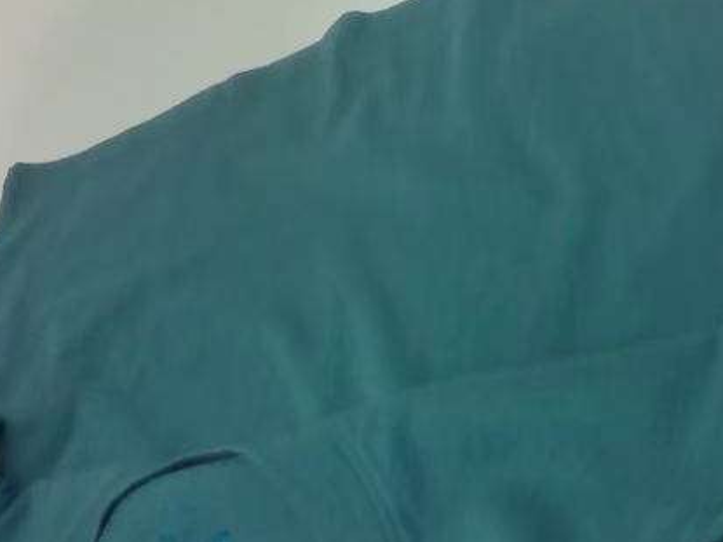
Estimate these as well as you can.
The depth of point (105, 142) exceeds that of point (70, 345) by 14 centimetres.
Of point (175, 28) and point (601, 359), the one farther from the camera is point (175, 28).
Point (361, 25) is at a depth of 57 centimetres.
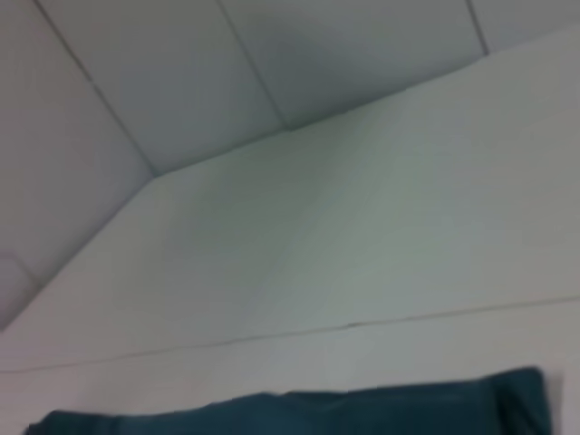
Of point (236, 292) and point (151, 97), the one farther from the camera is point (151, 97).
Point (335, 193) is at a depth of 72 centimetres.
